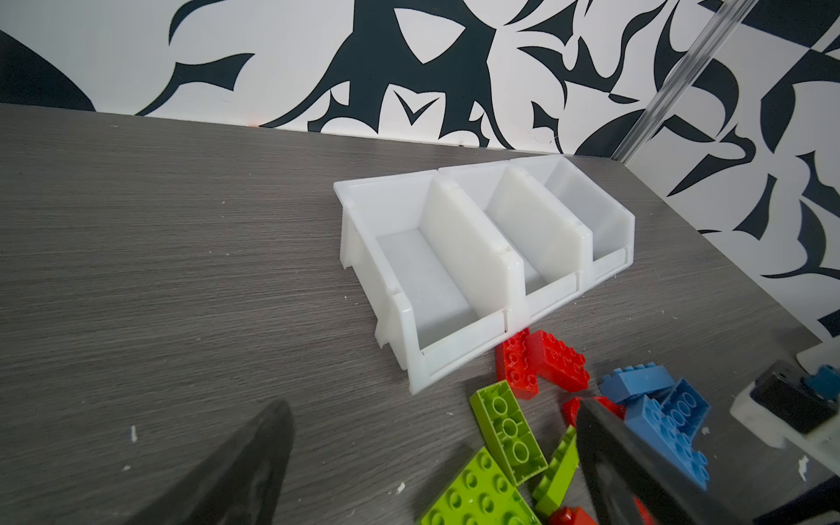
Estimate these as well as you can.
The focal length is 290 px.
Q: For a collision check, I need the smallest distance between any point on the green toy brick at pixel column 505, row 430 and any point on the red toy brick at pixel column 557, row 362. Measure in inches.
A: 1.5 inches
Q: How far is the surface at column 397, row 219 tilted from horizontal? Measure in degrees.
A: 88°
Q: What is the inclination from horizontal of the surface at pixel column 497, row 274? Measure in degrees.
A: 87°
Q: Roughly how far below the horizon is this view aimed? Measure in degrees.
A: 46°
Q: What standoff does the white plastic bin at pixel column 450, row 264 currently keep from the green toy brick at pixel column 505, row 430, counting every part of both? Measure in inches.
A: 0.9 inches
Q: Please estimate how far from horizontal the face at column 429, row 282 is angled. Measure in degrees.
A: 2°
